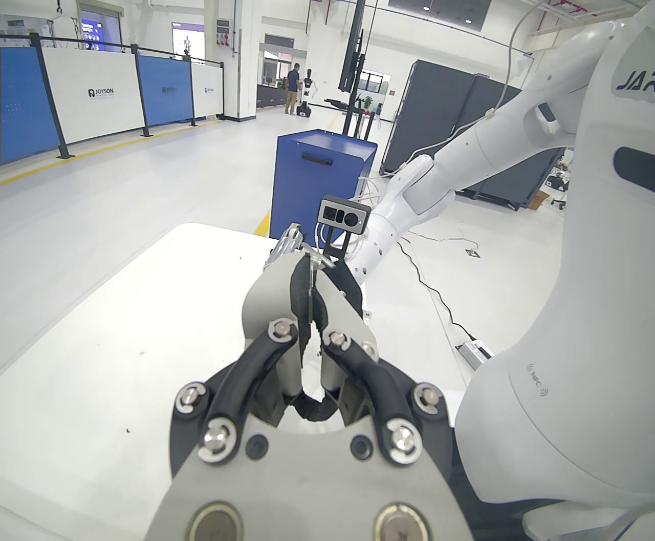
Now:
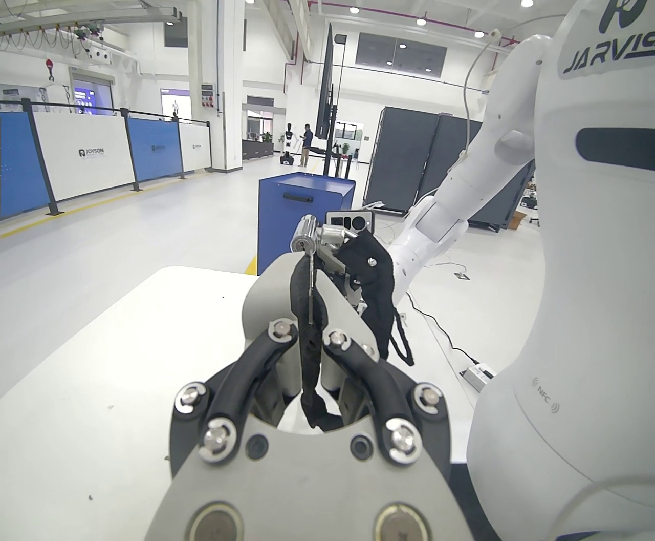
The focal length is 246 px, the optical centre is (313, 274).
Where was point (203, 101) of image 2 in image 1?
[218, 39]
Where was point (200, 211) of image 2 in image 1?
[212, 162]
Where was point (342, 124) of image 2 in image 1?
[366, 74]
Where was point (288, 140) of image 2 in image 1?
[307, 88]
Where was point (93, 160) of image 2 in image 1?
[103, 101]
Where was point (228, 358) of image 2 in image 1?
hidden
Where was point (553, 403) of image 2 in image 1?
[543, 388]
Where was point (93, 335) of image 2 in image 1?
[120, 286]
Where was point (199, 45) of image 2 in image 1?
out of view
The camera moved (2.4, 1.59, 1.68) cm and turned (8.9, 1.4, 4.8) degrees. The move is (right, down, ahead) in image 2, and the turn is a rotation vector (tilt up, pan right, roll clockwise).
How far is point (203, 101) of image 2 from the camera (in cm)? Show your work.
In image 1: (218, 39)
Lens distortion: too large to triangulate
Estimated depth ≈ 474.8 cm
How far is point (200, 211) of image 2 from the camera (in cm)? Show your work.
In image 1: (212, 162)
Lens distortion: small
With the camera's turn undone = (212, 162) rotated by (-8.9, -1.4, -4.8) degrees = (203, 213)
Shift in x = 203 − 200 = 3 px, too small to triangulate
Estimated depth ≈ 326.0 cm
